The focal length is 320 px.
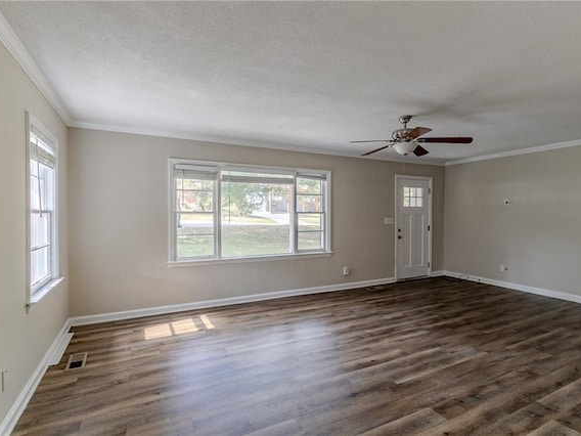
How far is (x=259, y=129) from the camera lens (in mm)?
4286

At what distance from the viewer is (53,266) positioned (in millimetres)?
3393

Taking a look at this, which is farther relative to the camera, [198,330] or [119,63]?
[198,330]

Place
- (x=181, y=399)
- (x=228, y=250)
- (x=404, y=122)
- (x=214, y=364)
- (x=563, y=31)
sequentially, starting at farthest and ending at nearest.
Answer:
(x=228, y=250)
(x=404, y=122)
(x=214, y=364)
(x=181, y=399)
(x=563, y=31)

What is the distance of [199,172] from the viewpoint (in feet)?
15.2

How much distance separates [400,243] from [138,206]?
4.77 m

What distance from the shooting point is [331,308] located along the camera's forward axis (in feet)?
15.3

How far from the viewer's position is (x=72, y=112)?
3.63m

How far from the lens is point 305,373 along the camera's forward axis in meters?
2.80

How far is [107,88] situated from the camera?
9.67ft

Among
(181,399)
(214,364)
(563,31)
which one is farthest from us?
(214,364)

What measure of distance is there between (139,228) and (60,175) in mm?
1074

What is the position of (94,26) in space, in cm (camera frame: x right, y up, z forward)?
(-118, 116, 197)

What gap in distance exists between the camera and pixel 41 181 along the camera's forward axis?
121 inches

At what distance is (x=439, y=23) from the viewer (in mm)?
1859

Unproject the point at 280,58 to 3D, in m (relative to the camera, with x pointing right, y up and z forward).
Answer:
(-0.07, 1.16, 2.34)

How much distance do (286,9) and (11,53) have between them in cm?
188

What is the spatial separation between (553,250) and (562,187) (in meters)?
1.01

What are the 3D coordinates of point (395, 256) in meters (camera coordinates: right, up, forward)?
(2.09, -0.76, 6.31)

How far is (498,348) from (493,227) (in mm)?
3427

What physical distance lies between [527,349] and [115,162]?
17.1 feet

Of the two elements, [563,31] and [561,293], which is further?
[561,293]

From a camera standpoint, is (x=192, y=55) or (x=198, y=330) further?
(x=198, y=330)
